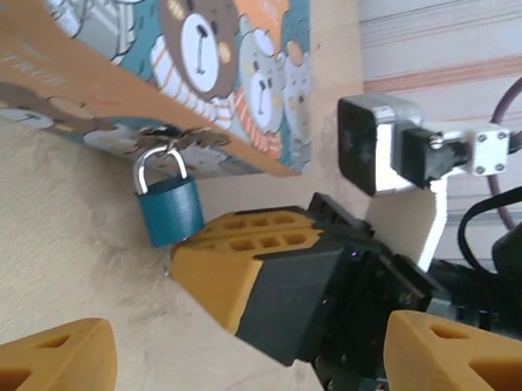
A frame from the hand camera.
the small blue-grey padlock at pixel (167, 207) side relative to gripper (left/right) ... Left
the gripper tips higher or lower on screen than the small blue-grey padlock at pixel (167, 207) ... Lower
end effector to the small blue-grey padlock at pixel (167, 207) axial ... 8.8 cm
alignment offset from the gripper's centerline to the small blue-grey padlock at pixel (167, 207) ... 3.1 cm left / 2.3 cm down
